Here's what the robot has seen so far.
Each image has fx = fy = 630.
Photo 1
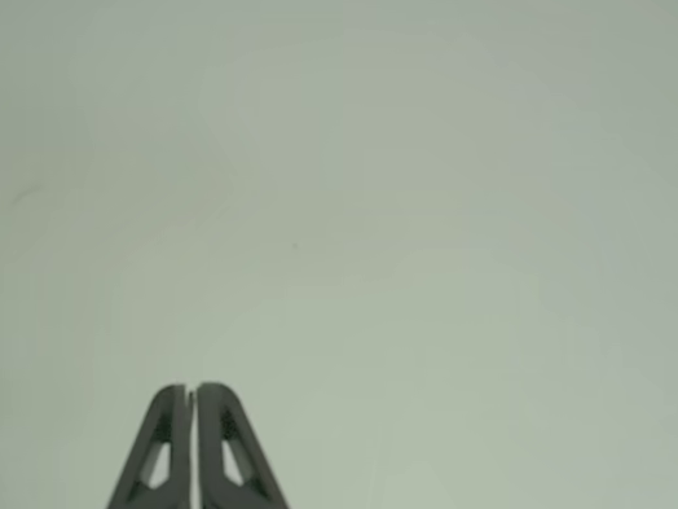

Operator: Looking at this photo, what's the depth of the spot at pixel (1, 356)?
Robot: 57.7 cm.
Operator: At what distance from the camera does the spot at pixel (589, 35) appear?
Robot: 59.0 cm.
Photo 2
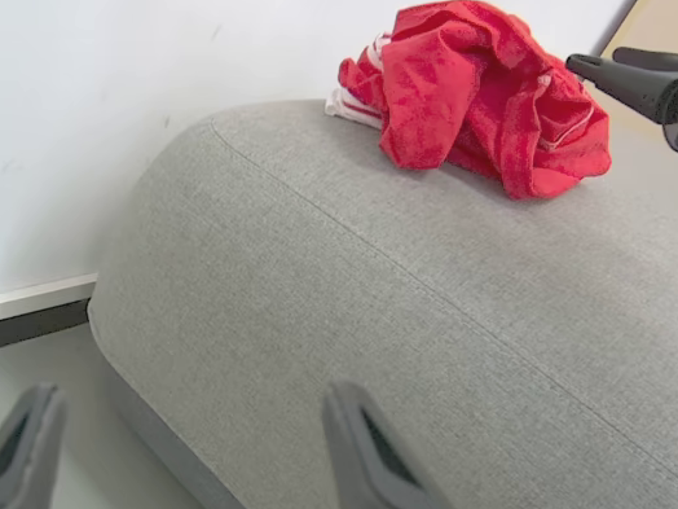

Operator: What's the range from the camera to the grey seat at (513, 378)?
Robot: 39.3 cm.
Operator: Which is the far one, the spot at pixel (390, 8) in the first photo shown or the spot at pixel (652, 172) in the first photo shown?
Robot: The spot at pixel (652, 172) in the first photo shown.
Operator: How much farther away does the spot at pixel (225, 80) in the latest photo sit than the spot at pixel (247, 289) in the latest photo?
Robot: 26.2 cm.
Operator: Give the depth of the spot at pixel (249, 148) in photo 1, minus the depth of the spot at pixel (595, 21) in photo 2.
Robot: -107.1 cm.
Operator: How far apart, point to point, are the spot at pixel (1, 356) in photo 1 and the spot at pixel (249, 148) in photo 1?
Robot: 32.0 cm.
